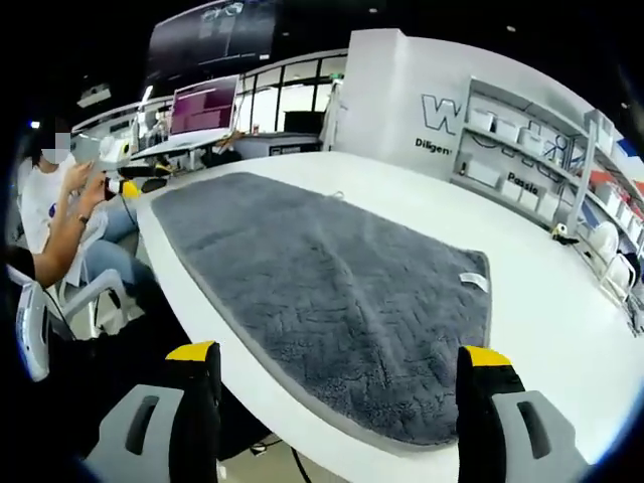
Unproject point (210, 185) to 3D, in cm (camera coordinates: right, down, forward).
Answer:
(-34.5, -18.5, 50.5)

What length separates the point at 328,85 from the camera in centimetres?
305.7

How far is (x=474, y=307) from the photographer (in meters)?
0.23

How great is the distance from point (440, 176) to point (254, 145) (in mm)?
2372

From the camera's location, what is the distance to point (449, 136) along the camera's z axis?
6.834 feet

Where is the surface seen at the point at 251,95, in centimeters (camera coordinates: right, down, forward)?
(-210.2, -398.1, 401.9)

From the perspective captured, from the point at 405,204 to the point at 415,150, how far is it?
2.42 m

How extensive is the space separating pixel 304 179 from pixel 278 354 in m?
0.54

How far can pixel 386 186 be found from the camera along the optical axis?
0.65m

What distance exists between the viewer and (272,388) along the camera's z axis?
0.13 meters

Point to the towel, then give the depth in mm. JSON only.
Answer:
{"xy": [322, 291], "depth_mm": 229}

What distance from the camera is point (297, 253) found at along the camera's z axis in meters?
0.29

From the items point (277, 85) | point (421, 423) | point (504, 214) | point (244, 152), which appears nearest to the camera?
point (421, 423)

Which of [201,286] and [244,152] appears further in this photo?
[244,152]

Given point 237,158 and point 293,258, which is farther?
point 237,158

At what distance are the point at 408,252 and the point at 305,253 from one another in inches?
6.03

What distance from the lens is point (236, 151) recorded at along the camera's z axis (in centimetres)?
236.4

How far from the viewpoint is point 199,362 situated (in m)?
0.07

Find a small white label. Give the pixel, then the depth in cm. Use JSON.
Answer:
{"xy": [472, 281], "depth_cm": 26.5}
